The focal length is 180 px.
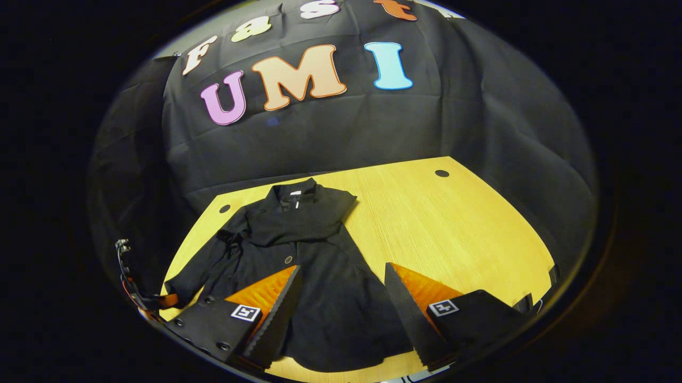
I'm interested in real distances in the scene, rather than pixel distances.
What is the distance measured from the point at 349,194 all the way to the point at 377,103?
46.5 centimetres

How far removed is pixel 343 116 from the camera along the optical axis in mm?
638

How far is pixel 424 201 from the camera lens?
1.430 ft

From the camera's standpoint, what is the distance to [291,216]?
0.458m

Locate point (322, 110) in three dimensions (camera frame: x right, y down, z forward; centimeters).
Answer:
(-6.2, -46.2, 62.5)

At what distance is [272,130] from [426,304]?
836 mm

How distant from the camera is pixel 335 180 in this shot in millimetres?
610

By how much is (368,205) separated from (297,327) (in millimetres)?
371

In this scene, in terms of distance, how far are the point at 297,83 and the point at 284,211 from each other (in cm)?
59.6

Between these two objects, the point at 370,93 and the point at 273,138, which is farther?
the point at 273,138

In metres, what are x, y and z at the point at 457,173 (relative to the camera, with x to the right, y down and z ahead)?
(0.440, -0.144, 0.527)

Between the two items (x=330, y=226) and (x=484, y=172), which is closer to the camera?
(x=330, y=226)

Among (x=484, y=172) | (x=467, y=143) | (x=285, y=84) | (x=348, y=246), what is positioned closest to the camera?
(x=348, y=246)

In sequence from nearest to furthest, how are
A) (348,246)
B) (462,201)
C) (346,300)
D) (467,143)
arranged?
(346,300) < (348,246) < (462,201) < (467,143)

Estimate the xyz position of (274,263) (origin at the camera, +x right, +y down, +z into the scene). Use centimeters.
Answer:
(-13.2, 13.2, 33.5)

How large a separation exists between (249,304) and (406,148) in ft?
2.587

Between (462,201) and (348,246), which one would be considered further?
(462,201)

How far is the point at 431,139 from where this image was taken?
2.105 feet

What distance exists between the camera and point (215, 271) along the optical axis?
0.323 meters

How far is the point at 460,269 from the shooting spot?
253mm

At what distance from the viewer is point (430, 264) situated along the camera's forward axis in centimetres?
28.4

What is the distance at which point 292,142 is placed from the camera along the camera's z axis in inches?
28.41

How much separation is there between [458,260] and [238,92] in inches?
40.28
